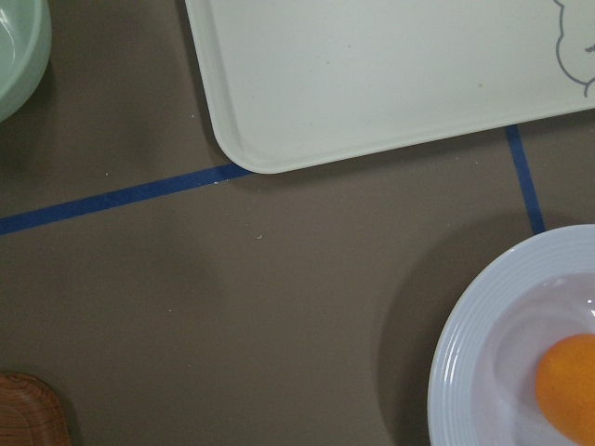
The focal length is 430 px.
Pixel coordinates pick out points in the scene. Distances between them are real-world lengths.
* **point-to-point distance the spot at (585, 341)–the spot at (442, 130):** 6.4 inches
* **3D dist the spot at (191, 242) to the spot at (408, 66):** 7.4 inches
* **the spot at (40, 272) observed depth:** 10.4 inches
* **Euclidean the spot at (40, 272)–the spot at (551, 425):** 13.0 inches
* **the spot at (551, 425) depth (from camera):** 10.6 inches
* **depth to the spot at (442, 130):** 11.4 inches
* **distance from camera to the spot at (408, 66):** 11.5 inches
